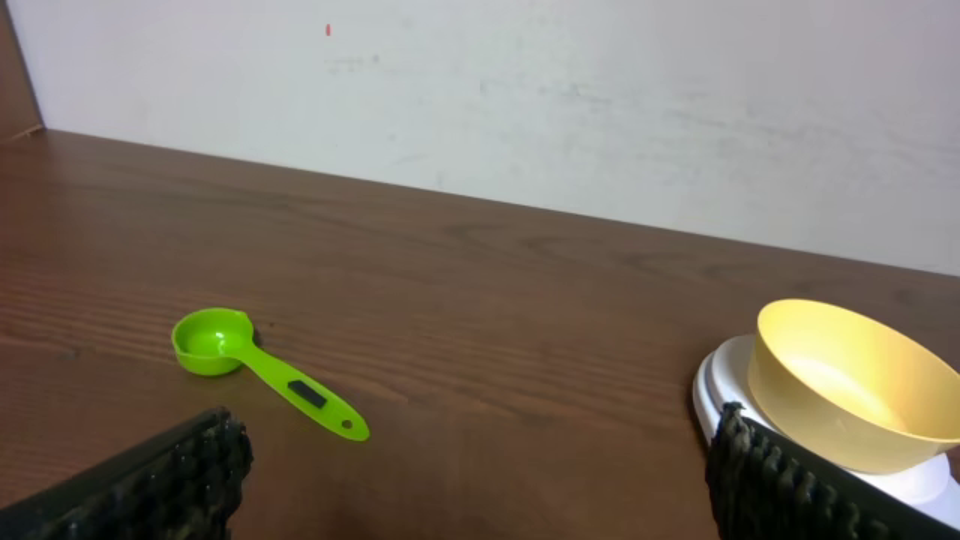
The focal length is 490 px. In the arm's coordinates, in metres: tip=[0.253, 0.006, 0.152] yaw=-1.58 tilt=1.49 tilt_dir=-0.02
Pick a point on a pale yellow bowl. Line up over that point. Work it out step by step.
Pale yellow bowl: at (848, 381)
Spot straight below the gripper: below the image
Offset right in the image ≈ 0.263 m
Offset up in the image ≈ 0.176 m
Image right, in the arm's axes = (cos(yaw), sin(yaw)) = (cos(-1.58), sin(-1.58)) = (-0.009, -1.000)
Image up, in the arm's axes = (-sin(yaw), cos(yaw)) = (1.000, -0.009)
Move = offset right * image right + offset up * image up = 0.263 * (-0.009, -1.000) + 0.176 * (1.000, -0.009) = (0.174, -0.265) m
New position = tip + move = (0.253, 0.006) + (0.174, -0.265) = (0.427, -0.259) m
Distance to move = sqrt(0.174^2 + (-0.265)^2) = 0.317 m
Lined up before moving (within 0.02 m)? 0.317 >= 0.02, so no
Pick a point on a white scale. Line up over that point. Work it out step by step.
White scale: at (717, 386)
Spot straight below the gripper: below the image
Offset right in the image ≈ 0.175 m
Offset up in the image ≈ 0.173 m
Image right, in the arm's axes = (cos(yaw), sin(yaw)) = (cos(-1.58), sin(-1.58)) = (-0.009, -1.000)
Image up, in the arm's axes = (-sin(yaw), cos(yaw)) = (1.000, -0.009)
Move = offset right * image right + offset up * image up = 0.175 * (-0.009, -1.000) + 0.173 * (1.000, -0.009) = (0.171, -0.177) m
New position = tip + move = (0.253, 0.006) + (0.171, -0.177) = (0.424, -0.171) m
Distance to move = sqrt(0.171^2 + (-0.177)^2) = 0.246 m
Lined up before moving (within 0.02 m)? 0.246 >= 0.02, so no
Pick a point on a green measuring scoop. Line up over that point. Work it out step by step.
Green measuring scoop: at (264, 369)
Spot straight below the gripper: below the image
Offset right in the image ≈ -0.114 m
Offset up in the image ≈ 0.160 m
Image right, in the arm's axes = (cos(yaw), sin(yaw)) = (cos(-1.58), sin(-1.58)) = (-0.009, -1.000)
Image up, in the arm's axes = (-sin(yaw), cos(yaw)) = (1.000, -0.009)
Move = offset right * image right + offset up * image up = -0.114 * (-0.009, -1.000) + 0.160 * (1.000, -0.009) = (0.161, 0.113) m
New position = tip + move = (0.253, 0.006) + (0.161, 0.113) = (0.414, 0.119) m
Distance to move = sqrt(0.161^2 + 0.113^2) = 0.197 m
Lined up before moving (within 0.02 m)? 0.197 >= 0.02, so no
